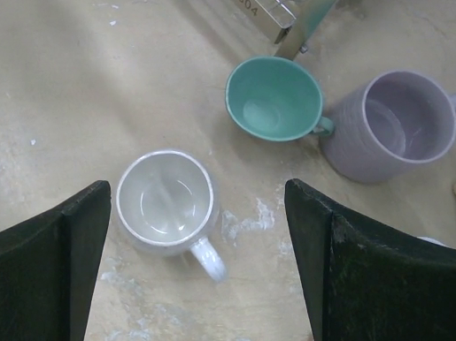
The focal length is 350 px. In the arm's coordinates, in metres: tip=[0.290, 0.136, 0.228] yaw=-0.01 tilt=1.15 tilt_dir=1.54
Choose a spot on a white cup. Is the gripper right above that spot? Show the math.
White cup: pixel (167, 195)
Where the gripper would land: (187, 217)
Offset right in the picture ≈ -0.020 m
Offset up in the picture ≈ 0.021 m
Picture right, in the arm's axes = (cos(yaw), sin(yaw)) = (cos(-0.01), sin(-0.01)) = (1.000, -0.010)
Picture up, in the arm's axes = (-sin(yaw), cos(yaw)) = (0.010, 1.000)
Move = offset right × picture right + offset up × picture up = -0.020 × (1.000, -0.010) + 0.021 × (0.010, 1.000) = (-0.020, 0.021) m
Goal = tip + move = (0.290, 0.136) + (-0.020, 0.021) = (0.270, 0.157) m
Distance to move = √((-0.020)² + 0.021²) = 0.029 m
Lined up (within 0.02 m)? 0.029 ≥ 0.02, so no
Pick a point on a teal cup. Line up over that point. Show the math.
Teal cup: pixel (274, 96)
Where the gripper would land: (187, 217)
Offset right in the picture ≈ 0.093 m
Offset up in the picture ≈ 0.129 m
Picture right, in the arm's axes = (cos(yaw), sin(yaw)) = (cos(-0.01), sin(-0.01)) = (1.000, -0.010)
Picture up, in the arm's axes = (-sin(yaw), cos(yaw)) = (0.010, 1.000)
Move = offset right × picture right + offset up × picture up = 0.093 × (1.000, -0.010) + 0.129 × (0.010, 1.000) = (0.094, 0.128) m
Goal = tip + move = (0.290, 0.136) + (0.094, 0.128) = (0.384, 0.264) m
Distance to move = √(0.094² + 0.128²) = 0.159 m
Lined up before moving (within 0.02 m)? 0.159 ≥ 0.02, so no
